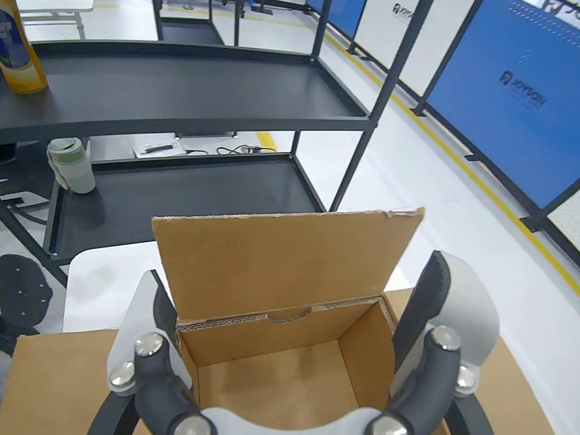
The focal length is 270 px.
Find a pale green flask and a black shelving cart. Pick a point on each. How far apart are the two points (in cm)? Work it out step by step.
Pale green flask: pixel (71, 164), depth: about 65.8 cm
Black shelving cart: pixel (179, 80), depth: about 52.7 cm
Gap across the image: about 36.4 cm
Depth gap = 65.8 - 52.7 = 13.1 cm
Total distance = sqrt(gap across the image^2 + depth gap^2) = sqrt(36.4^2 + 13.1^2) = 38.7 cm
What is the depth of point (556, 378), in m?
1.20
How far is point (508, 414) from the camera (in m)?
0.25
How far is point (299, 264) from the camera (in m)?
0.24
